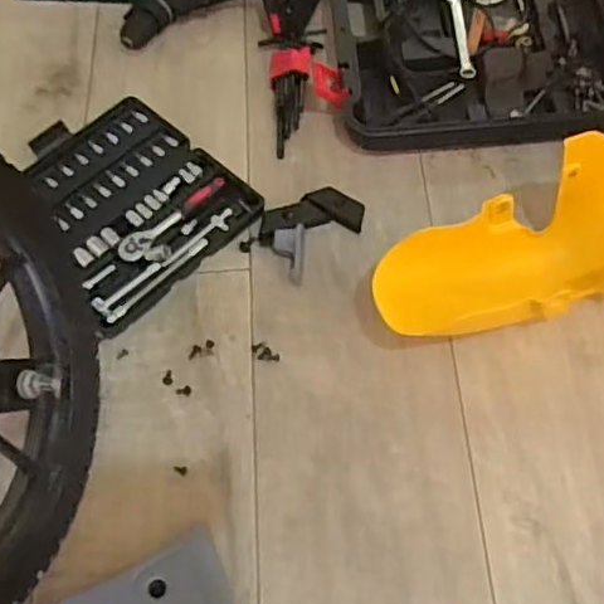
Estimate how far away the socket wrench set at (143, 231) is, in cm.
84.8
